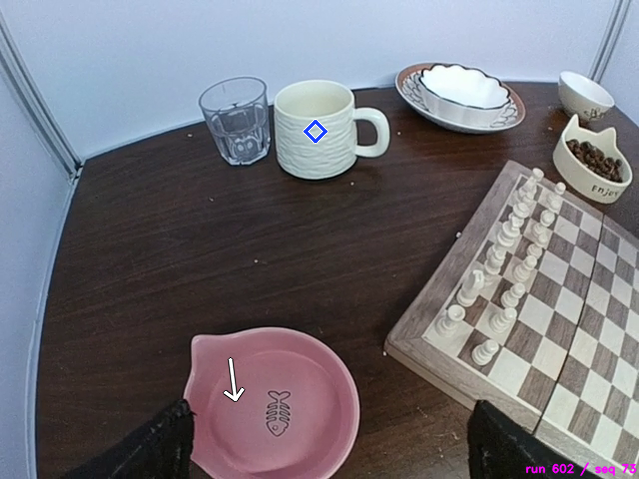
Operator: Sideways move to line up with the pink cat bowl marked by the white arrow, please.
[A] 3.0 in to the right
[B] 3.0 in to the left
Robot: B
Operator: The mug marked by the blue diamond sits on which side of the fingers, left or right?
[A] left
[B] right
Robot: A
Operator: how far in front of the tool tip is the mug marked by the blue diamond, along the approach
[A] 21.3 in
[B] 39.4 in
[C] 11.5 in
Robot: C
